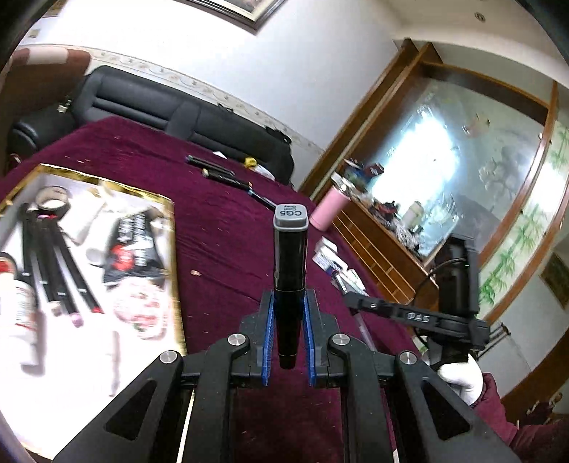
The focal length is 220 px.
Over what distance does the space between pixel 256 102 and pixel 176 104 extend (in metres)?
0.66

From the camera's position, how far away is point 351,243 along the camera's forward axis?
1319 mm

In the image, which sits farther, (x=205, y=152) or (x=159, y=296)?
(x=205, y=152)

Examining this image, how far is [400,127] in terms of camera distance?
1.45 m

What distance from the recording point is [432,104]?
123.0 cm

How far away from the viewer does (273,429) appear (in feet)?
0.49

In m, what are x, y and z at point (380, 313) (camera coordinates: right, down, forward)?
(0.099, 0.084, 0.203)

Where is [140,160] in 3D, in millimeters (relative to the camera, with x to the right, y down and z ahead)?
(-322, -161, 403)

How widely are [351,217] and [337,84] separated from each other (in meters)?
1.23

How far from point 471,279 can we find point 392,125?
1.78 meters

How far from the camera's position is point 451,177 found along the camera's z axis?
3.496ft

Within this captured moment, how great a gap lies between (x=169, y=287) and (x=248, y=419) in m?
0.15

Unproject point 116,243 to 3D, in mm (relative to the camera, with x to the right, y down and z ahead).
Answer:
(-178, 10, 185)

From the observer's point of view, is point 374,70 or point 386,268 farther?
point 374,70

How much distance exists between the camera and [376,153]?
1.58 meters

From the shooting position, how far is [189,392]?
0.06 metres

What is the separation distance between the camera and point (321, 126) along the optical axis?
1.88 metres

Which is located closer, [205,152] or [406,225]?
[205,152]

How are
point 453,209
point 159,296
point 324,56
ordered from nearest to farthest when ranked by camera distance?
1. point 159,296
2. point 453,209
3. point 324,56

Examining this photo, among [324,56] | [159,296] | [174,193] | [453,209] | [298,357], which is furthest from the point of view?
[324,56]

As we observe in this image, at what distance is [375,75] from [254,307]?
2.24 metres

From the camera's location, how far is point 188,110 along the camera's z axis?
1.23 m

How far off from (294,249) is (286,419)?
0.20 metres
